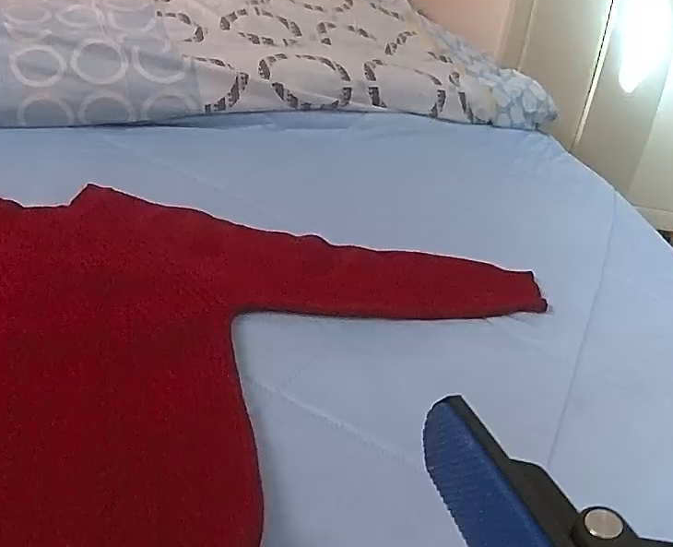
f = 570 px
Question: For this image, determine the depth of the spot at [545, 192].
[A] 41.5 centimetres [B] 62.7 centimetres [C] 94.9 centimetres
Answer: C

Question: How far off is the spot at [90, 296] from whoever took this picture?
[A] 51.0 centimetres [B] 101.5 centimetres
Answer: A

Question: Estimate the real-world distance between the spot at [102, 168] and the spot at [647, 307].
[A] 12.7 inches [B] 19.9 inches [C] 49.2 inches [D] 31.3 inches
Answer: D

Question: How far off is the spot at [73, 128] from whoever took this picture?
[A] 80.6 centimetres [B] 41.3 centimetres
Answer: A

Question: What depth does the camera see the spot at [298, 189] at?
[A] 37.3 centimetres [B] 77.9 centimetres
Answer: B

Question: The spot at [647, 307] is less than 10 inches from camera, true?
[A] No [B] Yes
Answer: A

